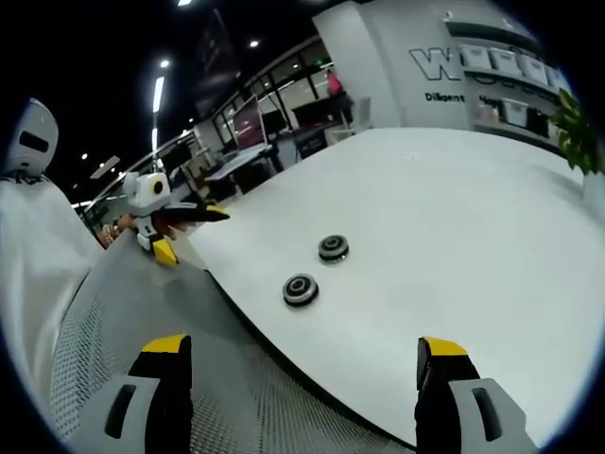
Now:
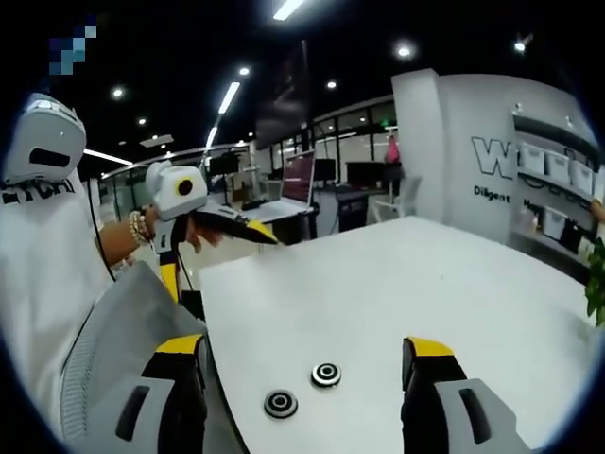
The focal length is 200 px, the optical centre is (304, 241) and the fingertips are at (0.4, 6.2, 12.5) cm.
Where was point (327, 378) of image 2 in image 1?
[334, 249]
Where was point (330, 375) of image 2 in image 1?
[336, 244]
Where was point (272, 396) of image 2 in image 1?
[289, 283]
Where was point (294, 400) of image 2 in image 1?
[312, 280]
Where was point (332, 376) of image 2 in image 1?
[338, 246]
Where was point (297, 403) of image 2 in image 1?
[316, 283]
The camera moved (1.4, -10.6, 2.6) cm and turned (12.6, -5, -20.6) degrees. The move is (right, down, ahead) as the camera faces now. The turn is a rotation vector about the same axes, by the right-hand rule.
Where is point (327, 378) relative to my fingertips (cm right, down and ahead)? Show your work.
Same point in image 1: (334, 249)
Lens distortion: too large to triangulate
Depth by eye ≈ 22.8 cm
Right of the camera ≈ 3.1 cm
Down from the camera ≈ 19.0 cm
From the fingertips = (right, down, depth) - fingertips = (3.1, 19.0, 22.8) - (0.4, 6.2, 12.5) = (2.7, 12.8, 10.3) cm
Is that point where the fingertips would close? no
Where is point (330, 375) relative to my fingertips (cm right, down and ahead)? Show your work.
Same point in image 1: (336, 244)
Lens distortion: too large to triangulate
Depth by eye ≈ 23.3 cm
Right of the camera ≈ 3.6 cm
Down from the camera ≈ 18.7 cm
From the fingertips = (right, down, depth) - fingertips = (3.6, 18.7, 23.3) - (0.4, 6.2, 12.5) = (3.2, 12.5, 10.8) cm
Is that point where the fingertips would close? no
